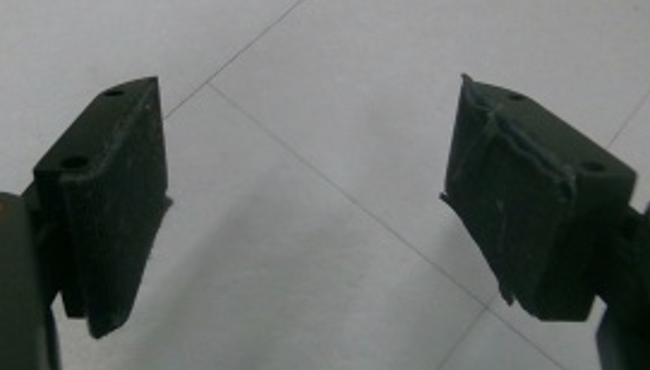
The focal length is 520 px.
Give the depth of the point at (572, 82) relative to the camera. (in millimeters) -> 147 mm
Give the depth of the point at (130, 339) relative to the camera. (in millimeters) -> 117 mm
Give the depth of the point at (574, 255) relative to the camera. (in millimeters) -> 81 mm
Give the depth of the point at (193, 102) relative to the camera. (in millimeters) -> 144 mm
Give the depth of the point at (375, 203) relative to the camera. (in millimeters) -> 132 mm
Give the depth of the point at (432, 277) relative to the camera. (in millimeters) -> 124 mm
